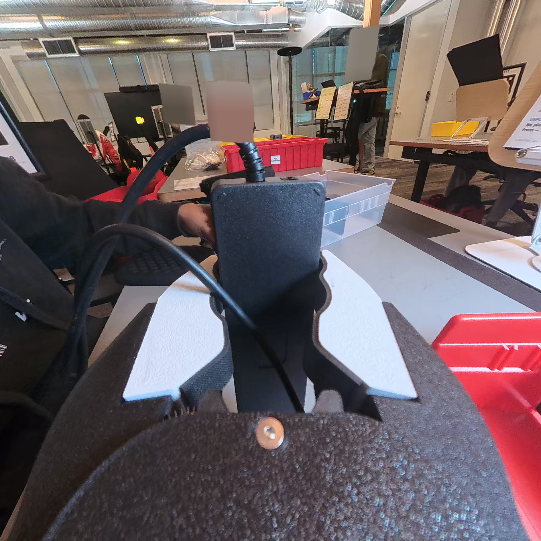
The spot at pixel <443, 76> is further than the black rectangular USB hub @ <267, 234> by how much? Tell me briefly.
About 3.79 metres further away.
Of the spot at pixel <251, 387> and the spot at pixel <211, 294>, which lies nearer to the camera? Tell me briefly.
The nearer one is the spot at pixel <211, 294>.
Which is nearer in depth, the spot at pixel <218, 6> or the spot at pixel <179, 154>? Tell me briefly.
It looks like the spot at pixel <179, 154> is nearer.
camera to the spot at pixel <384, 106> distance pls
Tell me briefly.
That's 3.14 metres.
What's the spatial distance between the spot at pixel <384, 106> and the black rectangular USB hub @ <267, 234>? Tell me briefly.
I get 4.05 metres.
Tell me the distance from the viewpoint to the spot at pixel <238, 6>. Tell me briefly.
About 4.30 metres.
